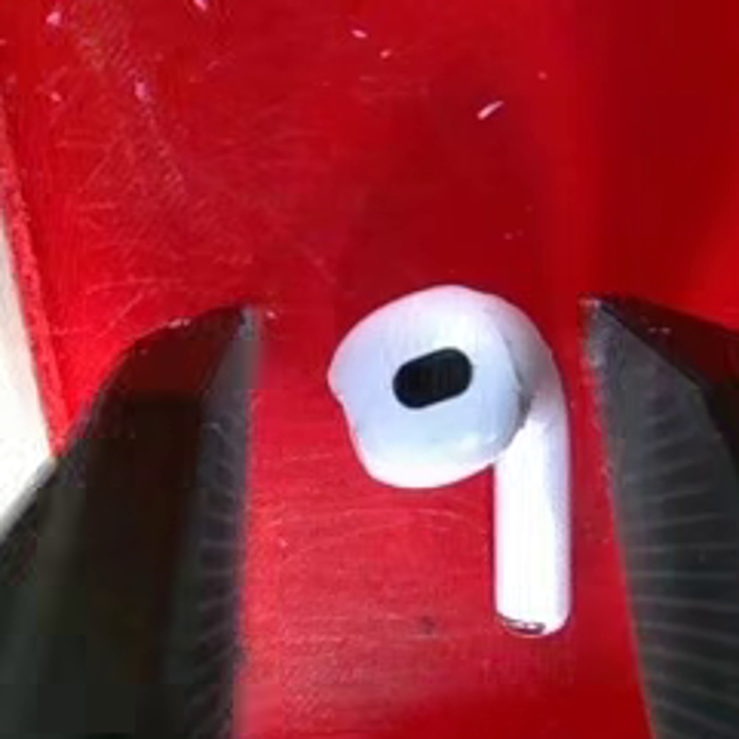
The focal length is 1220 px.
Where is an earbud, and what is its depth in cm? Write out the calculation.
Location: (446, 381)
Edges: (409, 295), (548, 633)
Size in the image = √((548 − 409)² + (633 − 295)²) = 365 px
True size ≈ 3.4 cm
Distance = focal length × true size ÷ size in the image = 1220 × 3.4 ÷ 365 = 11.4 cm
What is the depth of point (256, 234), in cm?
11.5
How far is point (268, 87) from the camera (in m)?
0.11
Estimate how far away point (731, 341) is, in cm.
8.4
